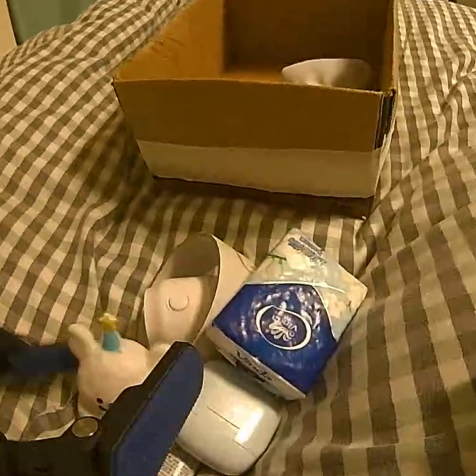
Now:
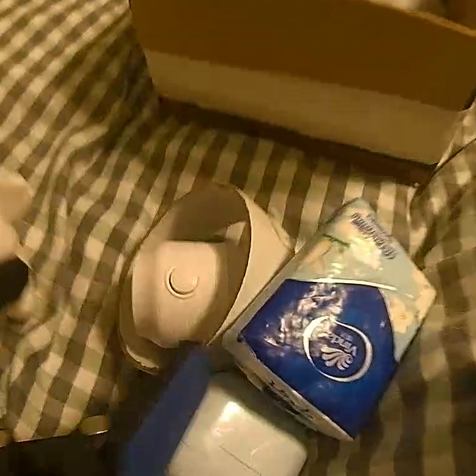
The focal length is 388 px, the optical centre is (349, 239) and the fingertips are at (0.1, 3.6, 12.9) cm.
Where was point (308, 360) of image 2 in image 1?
[261, 336]
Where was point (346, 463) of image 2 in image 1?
[304, 415]
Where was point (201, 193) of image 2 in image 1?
[189, 242]
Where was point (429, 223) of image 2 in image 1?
[370, 243]
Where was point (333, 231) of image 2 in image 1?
[275, 251]
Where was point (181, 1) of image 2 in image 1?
[159, 103]
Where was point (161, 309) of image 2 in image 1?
[165, 324]
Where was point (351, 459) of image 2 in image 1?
[307, 413]
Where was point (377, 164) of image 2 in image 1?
[326, 205]
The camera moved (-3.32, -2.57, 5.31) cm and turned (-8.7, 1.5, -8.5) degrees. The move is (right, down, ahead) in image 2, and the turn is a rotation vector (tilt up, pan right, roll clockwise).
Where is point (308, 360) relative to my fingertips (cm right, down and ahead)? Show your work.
In image 1: (261, 336)
Lens distortion: small
Corrected for the turn = (261, 336) rotated by (8.7, -1.5, 8.5) degrees = (244, 261)
Shift in y = 261 - 360 = -99 px
Pixels from centre = 261 - 239 = 22 px
Depth = (focal length * move down - pixels from centre * move ahead) / shift = (388 * (-2.57) - 22 * 5.31) / (-99) = (-997.16 - 116.82) / (-99) = -1113.98 / (-99) = 11.3 cm
Right of the camera ~ -1.3 cm
Down from the camera ~ 3.6 cm
Offset = (right, down, depth) - fingertips = (-1.3, 3.6, 11.3) - (0.1, 3.6, 12.9) = (-1.4, 0.0, -1.6) cm
Between the fingers? yes
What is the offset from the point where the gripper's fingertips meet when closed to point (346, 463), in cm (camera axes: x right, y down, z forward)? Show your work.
In image 1: (304, 415)
Lens distortion: too large to triangulate
Estimated depth ~ 11.2 cm
Right of the camera ~ -0.1 cm
Down from the camera ~ 7.3 cm
Offset = (right, down, depth) - fingertips = (-0.1, 7.3, 11.2) - (0.1, 3.6, 12.9) = (-0.2, 3.7, -1.7) cm
Between the fingers? no
